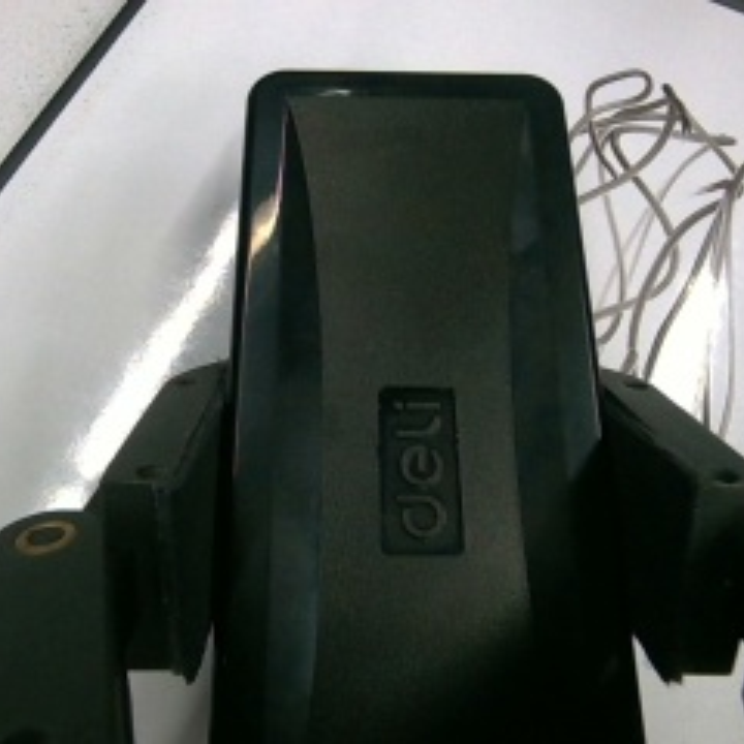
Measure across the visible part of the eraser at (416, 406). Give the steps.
Real span: about 4.3 cm
Edges: (234, 406), (596, 406)
Span in pixels = 596 - 234 = 362 px
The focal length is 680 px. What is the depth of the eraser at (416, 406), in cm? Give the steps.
Distance = focal length * real span / span in pixels = 680 * 4.3 / 362 = 8.1 cm
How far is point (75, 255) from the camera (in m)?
0.126
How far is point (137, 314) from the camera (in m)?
0.123
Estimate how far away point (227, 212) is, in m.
0.130
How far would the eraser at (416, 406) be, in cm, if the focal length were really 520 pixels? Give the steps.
Distance = focal length * real span / span in pixels = 520 * 4.3 / 362 = 6.2 cm
